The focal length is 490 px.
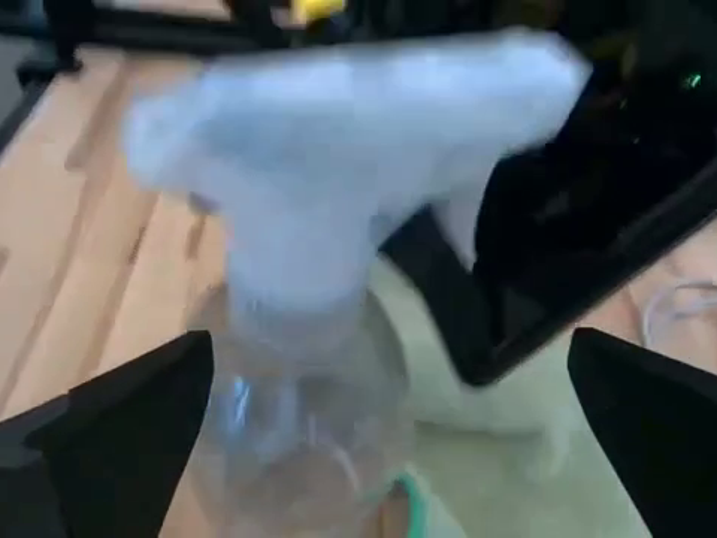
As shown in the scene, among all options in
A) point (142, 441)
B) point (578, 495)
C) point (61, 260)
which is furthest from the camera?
point (61, 260)

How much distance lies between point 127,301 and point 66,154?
17.9 centimetres

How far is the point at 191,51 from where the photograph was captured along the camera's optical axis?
0.555m

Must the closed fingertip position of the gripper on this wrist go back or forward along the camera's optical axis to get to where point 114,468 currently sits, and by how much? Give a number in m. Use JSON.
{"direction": "back", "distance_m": 0.043}

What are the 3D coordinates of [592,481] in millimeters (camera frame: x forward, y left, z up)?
(297, -145, -132)

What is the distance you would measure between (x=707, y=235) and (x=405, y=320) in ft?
1.099

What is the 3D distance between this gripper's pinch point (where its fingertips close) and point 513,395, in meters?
0.249

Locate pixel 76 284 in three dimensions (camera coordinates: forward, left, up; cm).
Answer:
(33.7, 19.9, -1.1)

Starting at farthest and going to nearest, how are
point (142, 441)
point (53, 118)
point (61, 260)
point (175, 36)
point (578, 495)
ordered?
point (175, 36) → point (53, 118) → point (61, 260) → point (578, 495) → point (142, 441)

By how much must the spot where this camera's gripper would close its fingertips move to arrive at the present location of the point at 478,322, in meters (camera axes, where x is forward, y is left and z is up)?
(0.057, -0.032, 0.000)

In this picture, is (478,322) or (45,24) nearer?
(478,322)

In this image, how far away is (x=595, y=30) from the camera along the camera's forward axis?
0.131 metres

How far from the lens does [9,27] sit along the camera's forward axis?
0.522 m

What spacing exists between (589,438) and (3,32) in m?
0.693

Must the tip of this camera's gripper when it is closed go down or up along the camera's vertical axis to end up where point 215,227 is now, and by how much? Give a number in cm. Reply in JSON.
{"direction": "up", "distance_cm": 5.2}

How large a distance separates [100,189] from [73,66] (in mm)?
203

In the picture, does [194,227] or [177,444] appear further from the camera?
[194,227]

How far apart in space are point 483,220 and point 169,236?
28.5 cm

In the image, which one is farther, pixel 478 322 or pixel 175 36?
pixel 175 36

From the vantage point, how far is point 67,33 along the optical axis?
0.522 meters

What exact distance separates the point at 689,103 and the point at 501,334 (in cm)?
8.5

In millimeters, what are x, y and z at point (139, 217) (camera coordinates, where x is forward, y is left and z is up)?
(386, 177, 42)

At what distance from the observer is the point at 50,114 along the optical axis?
1.488 feet

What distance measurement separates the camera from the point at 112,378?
0.075 metres

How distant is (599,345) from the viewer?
0.096m

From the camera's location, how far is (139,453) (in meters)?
0.073

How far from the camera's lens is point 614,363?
9.0cm
